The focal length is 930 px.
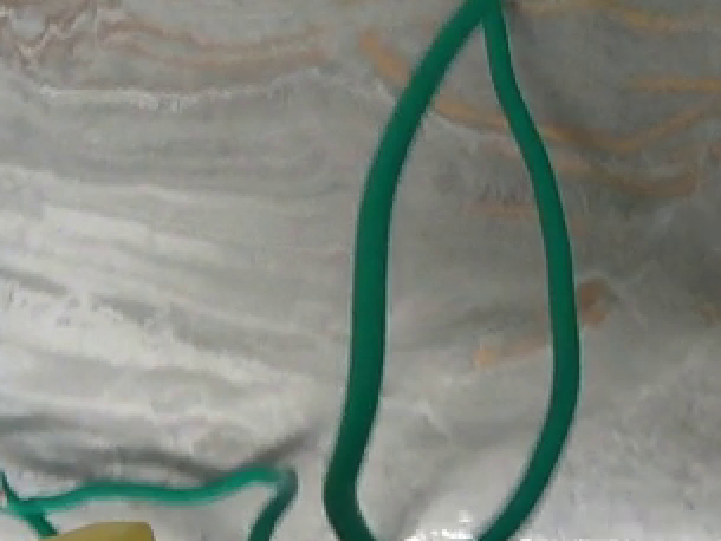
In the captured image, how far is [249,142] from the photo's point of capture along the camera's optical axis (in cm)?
14.7

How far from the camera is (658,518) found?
0.126 metres

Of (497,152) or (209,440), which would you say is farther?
(209,440)

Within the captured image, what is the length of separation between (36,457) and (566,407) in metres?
0.105

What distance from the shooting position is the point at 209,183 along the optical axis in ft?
0.499

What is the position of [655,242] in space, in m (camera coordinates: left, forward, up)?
(-0.039, 0.119, 0.004)

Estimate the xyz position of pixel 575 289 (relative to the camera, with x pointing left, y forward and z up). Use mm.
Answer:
(-30, 126, -3)

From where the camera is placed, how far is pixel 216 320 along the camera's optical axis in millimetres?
156

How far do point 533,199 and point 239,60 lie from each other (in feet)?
0.171

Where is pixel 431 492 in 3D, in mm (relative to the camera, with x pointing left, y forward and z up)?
(-11, 142, -34)

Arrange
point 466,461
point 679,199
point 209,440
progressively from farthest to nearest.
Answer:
point 209,440
point 466,461
point 679,199

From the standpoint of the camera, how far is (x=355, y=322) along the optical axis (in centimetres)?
14.3

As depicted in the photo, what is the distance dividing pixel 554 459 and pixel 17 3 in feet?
0.392

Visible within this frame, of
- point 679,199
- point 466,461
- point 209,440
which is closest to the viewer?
point 679,199

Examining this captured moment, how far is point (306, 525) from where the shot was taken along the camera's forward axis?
0.508 feet

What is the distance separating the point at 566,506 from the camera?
0.132 m

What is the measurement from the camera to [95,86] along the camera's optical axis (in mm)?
160

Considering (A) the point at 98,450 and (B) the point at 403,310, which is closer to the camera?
(B) the point at 403,310

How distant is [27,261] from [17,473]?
0.138 feet

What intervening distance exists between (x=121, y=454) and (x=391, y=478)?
0.176 feet

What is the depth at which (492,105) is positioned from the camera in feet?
0.416

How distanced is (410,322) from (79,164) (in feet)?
0.220

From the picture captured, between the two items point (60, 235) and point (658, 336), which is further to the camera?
point (60, 235)
